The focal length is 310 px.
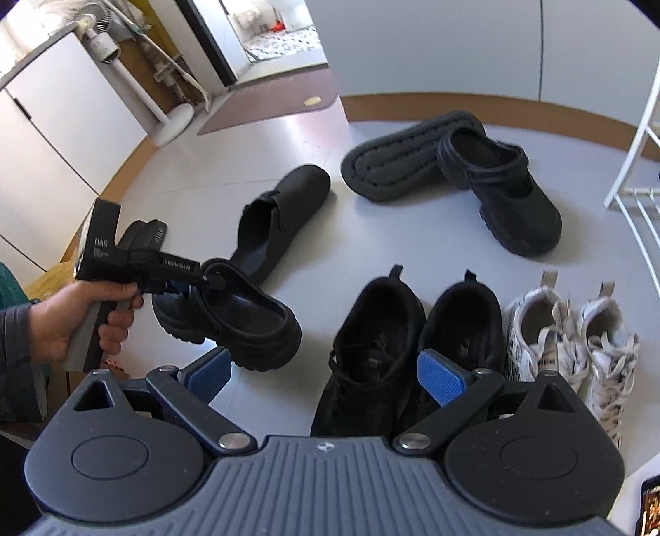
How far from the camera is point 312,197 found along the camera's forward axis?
0.57 meters

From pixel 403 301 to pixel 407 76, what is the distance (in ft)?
1.74

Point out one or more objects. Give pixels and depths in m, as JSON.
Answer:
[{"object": "black clog", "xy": [231, 318], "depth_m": 0.354}, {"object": "black sneakers", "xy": [408, 330], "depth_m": 0.345}]

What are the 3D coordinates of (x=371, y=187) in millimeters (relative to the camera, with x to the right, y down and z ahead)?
(78, -168, 537)

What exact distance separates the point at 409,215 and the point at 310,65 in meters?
0.93

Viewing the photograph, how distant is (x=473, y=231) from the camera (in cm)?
47.4

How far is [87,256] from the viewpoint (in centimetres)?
20.8

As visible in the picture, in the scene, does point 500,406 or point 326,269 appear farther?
point 326,269

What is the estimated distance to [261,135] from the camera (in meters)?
0.85

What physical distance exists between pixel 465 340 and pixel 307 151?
590mm

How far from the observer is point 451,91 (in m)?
0.56

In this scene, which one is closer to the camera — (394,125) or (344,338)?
(344,338)

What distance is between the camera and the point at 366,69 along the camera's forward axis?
1.876 feet

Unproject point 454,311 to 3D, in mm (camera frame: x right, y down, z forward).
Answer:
(150, 38, 343)

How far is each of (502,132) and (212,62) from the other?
1.26m

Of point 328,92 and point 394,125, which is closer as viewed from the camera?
point 394,125

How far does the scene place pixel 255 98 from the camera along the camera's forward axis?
41.03 inches

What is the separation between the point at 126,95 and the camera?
3.075 feet
